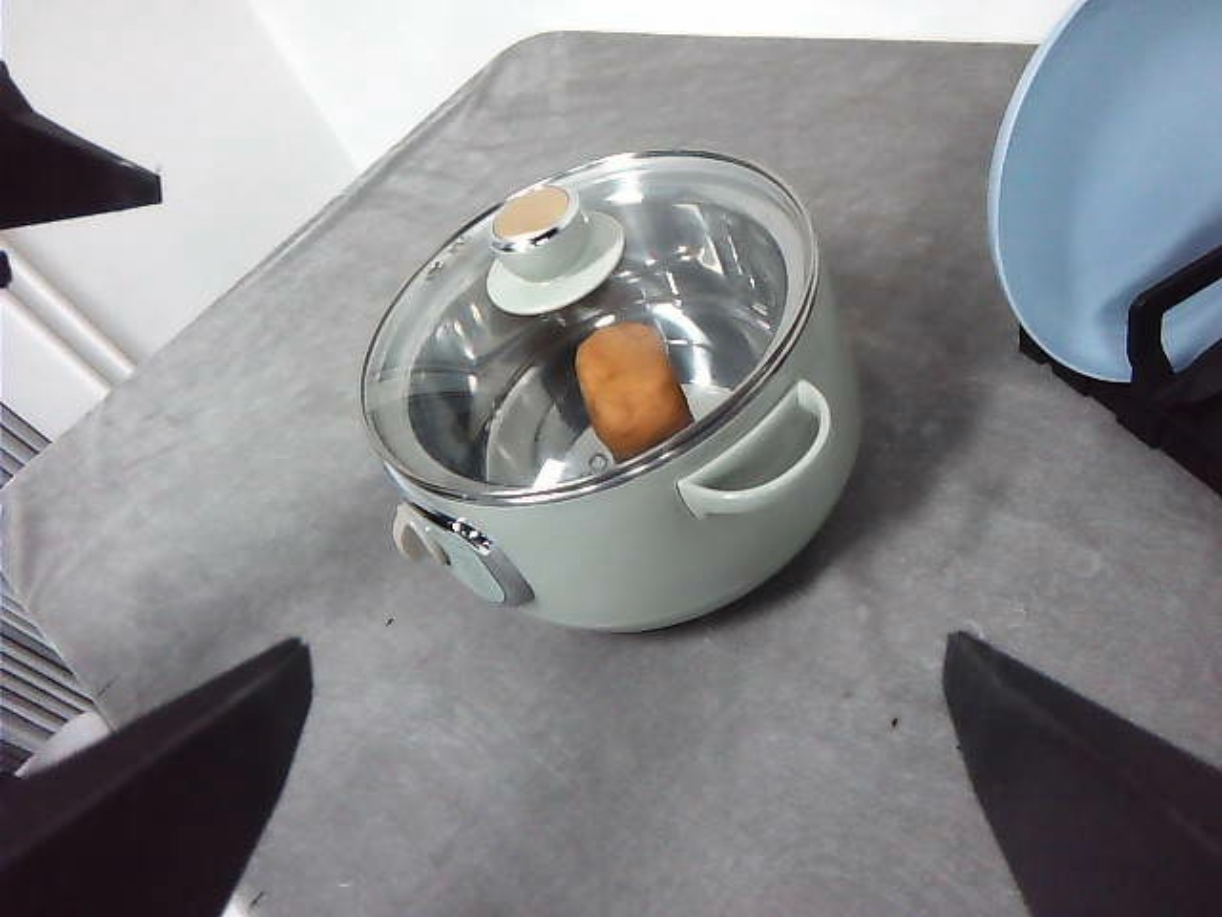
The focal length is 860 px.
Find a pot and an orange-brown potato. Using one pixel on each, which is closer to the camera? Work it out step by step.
Pot: pixel (566, 533), depth: about 37.1 cm
Orange-brown potato: pixel (625, 373), depth: about 44.5 cm
Comparison: 37.1 < 44.5
Closer to the camera: pot
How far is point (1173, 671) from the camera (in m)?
0.360
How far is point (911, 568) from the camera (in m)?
0.428
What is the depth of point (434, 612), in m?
0.517
